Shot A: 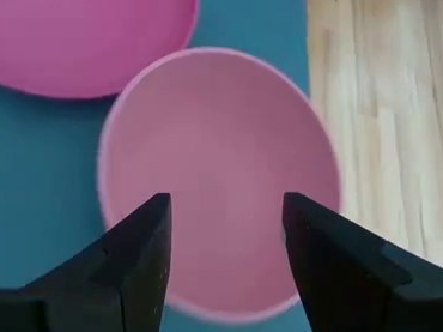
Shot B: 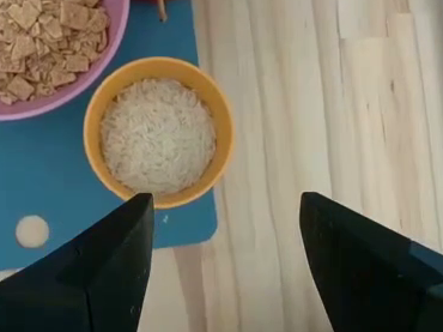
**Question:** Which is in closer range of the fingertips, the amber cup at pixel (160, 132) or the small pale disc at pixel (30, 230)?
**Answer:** Looks like the amber cup.

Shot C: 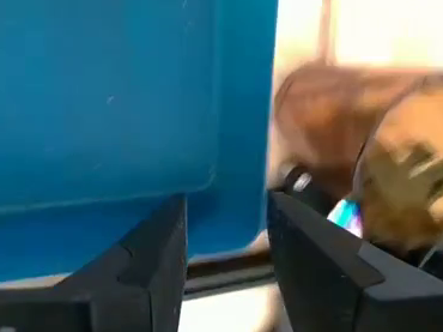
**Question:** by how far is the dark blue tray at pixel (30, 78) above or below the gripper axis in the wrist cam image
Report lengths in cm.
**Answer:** About 1 centimeter up.

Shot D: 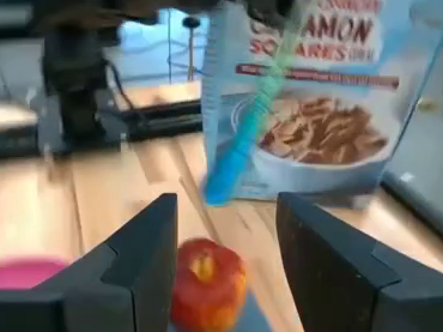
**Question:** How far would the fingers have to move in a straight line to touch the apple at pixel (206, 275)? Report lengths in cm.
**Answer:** 21 centimeters away.

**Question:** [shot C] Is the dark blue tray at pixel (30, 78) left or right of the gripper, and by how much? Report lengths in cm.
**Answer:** Roughly 11 centimeters to the left.

